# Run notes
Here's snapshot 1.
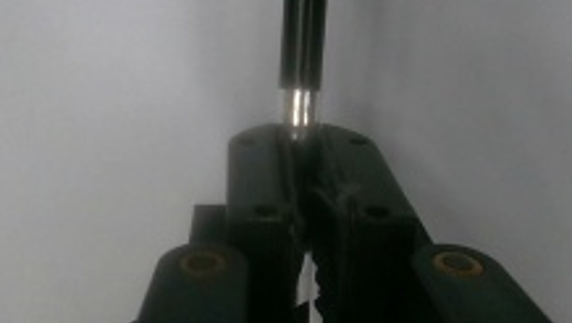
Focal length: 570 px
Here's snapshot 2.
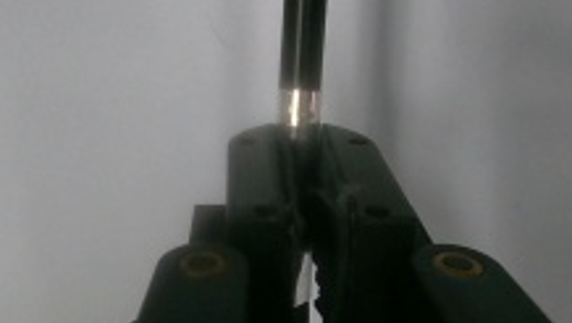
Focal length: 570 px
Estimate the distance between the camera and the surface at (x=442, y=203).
Roughly 154 mm.
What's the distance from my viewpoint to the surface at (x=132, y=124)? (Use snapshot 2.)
Roughly 157 mm.
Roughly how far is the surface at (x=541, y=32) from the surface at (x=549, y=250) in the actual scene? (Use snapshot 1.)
I'd say 50 mm.
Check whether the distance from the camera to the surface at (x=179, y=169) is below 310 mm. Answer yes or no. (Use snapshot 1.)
Yes
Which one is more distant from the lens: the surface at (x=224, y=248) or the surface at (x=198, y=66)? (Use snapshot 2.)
I'd go with the surface at (x=198, y=66).
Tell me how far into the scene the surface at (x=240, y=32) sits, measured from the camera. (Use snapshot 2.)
I'd say 151 mm.
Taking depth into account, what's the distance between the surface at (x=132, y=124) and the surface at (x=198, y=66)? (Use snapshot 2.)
Roughly 25 mm.
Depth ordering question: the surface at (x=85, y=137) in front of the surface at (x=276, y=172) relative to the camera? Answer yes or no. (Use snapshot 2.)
No
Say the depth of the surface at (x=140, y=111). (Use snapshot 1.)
131 mm, roughly.
